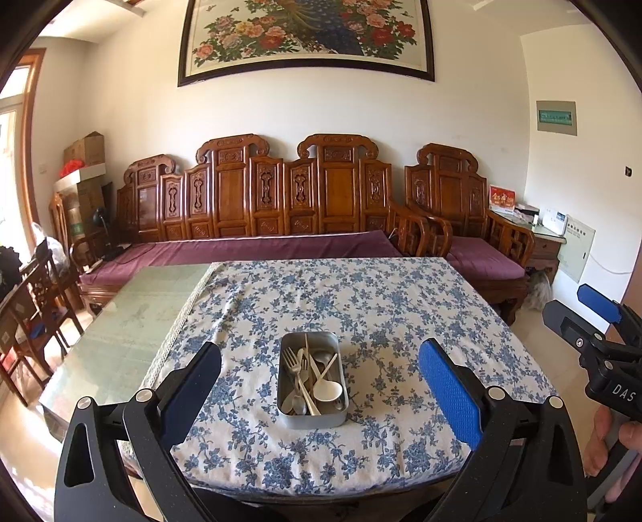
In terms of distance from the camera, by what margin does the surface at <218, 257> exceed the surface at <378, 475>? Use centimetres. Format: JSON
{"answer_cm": 97.5}
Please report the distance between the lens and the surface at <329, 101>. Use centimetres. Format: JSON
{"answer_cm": 132.1}
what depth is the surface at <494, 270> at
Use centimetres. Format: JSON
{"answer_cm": 109.9}
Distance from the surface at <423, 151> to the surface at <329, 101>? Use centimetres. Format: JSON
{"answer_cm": 71.8}
